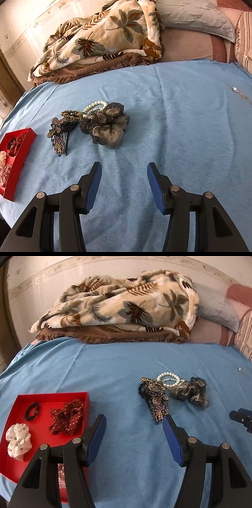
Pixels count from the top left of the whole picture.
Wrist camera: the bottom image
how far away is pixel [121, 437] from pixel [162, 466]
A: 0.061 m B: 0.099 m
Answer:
B
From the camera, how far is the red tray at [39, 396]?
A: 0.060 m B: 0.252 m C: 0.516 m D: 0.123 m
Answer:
B
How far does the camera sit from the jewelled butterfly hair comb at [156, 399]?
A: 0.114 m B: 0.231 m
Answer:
B
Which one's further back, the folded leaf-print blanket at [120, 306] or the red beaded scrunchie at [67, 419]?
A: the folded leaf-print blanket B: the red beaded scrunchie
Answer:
A
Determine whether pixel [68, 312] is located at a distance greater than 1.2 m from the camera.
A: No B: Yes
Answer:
A
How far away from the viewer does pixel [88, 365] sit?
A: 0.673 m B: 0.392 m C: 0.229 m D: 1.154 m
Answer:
B
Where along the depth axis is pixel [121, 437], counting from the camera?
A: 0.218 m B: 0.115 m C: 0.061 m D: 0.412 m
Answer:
A
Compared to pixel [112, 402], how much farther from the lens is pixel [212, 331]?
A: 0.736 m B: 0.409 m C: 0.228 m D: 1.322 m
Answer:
C
